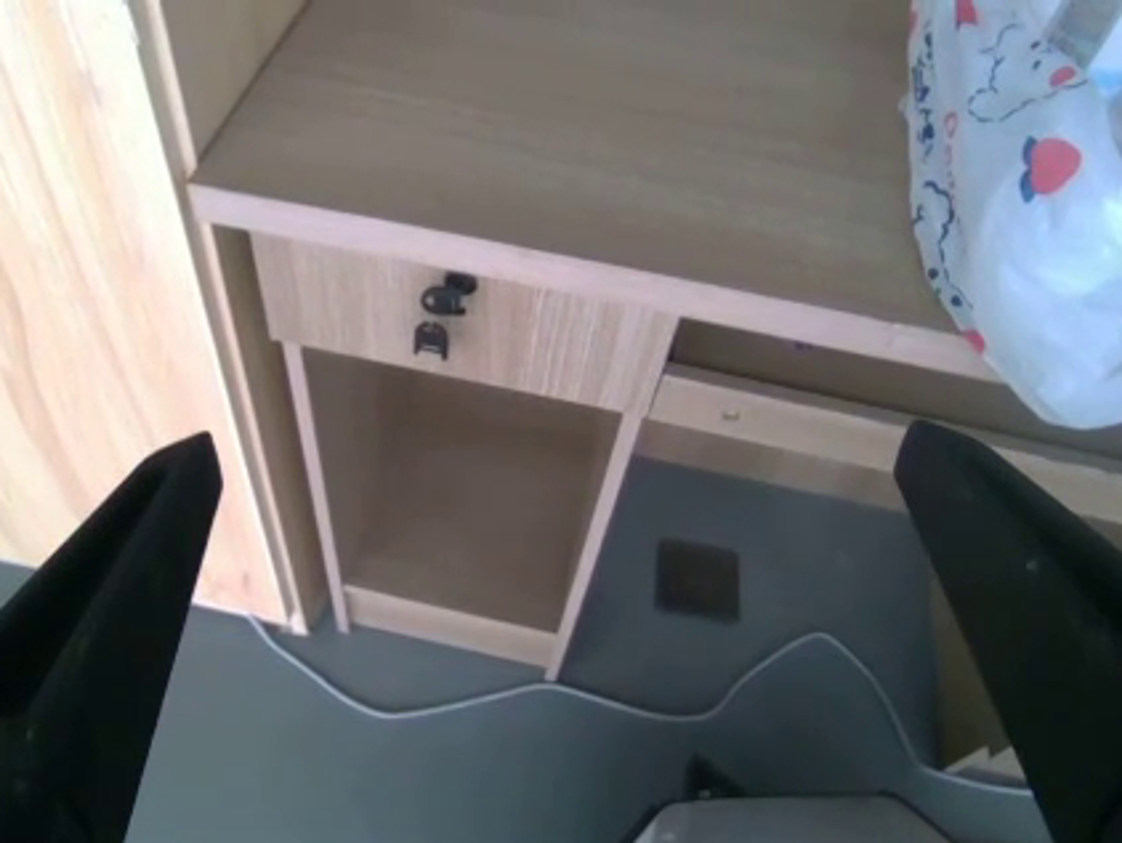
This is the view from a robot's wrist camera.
Horizontally in the image, the locked drawer located at column 487, row 331 is, relative to the bag located at column 1091, row 216, to the left.
Pushing the locked drawer located at column 487, row 331 to the bag located at column 1091, row 216 moves it, in depth from the camera, closer
